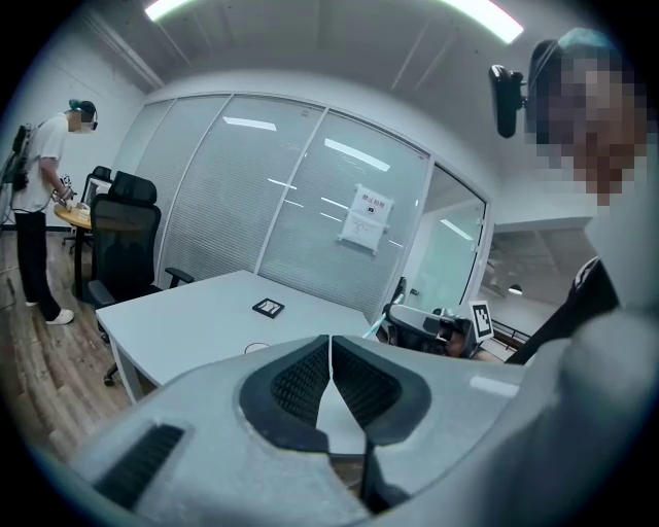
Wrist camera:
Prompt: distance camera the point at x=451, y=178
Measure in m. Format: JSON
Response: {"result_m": 1.338}

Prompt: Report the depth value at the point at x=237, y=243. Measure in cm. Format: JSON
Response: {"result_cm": 115.2}

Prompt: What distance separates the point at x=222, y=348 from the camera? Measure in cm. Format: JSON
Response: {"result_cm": 36.3}

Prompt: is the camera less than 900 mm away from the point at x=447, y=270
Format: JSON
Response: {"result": false}

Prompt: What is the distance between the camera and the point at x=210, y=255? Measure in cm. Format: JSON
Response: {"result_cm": 114.7}

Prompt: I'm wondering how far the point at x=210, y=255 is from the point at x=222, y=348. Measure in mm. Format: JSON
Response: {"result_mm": 1104}

